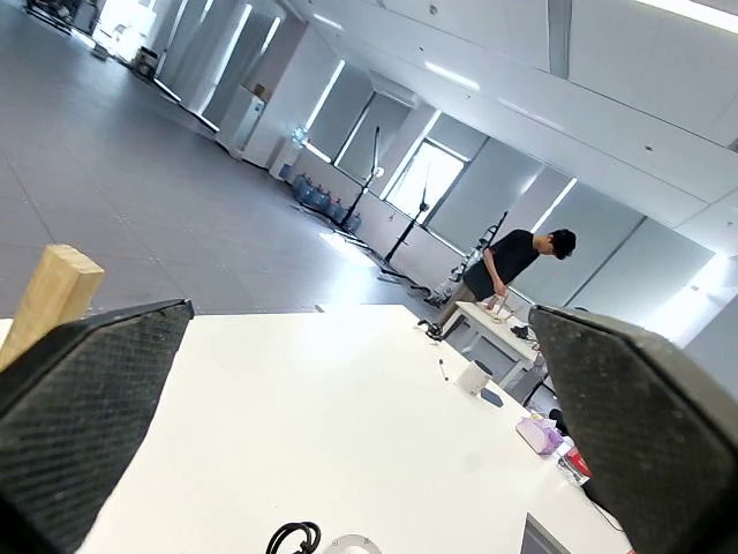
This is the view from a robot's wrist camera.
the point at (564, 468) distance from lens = 1.054 m
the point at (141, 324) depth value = 0.076 m
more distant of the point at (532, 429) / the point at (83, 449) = the point at (532, 429)
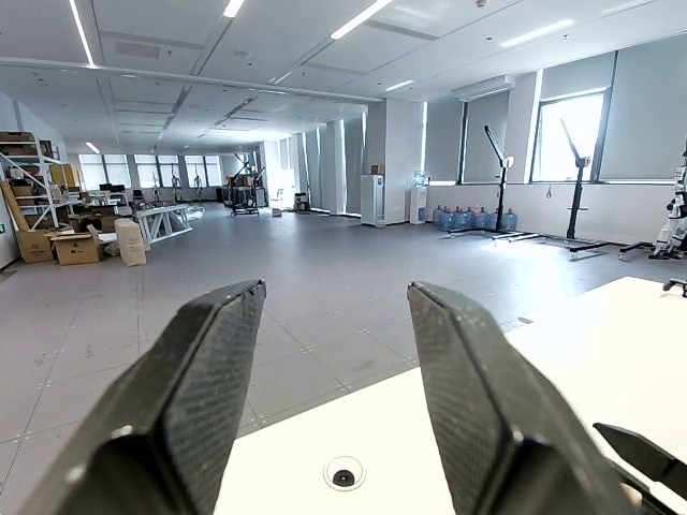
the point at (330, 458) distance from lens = 0.468 m
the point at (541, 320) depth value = 0.819 m
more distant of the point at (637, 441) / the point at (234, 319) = the point at (637, 441)
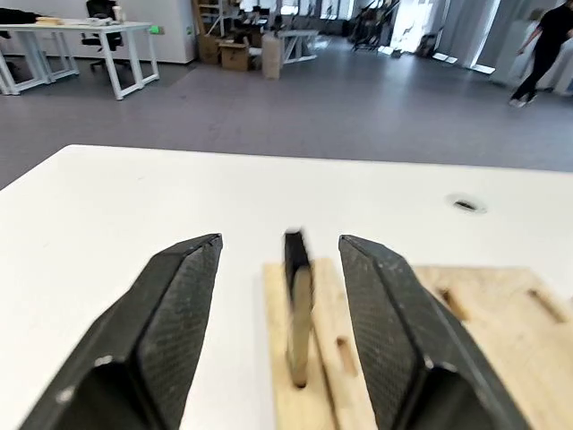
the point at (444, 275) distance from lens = 0.268 m
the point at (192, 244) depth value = 0.082 m
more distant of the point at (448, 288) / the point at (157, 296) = the point at (448, 288)
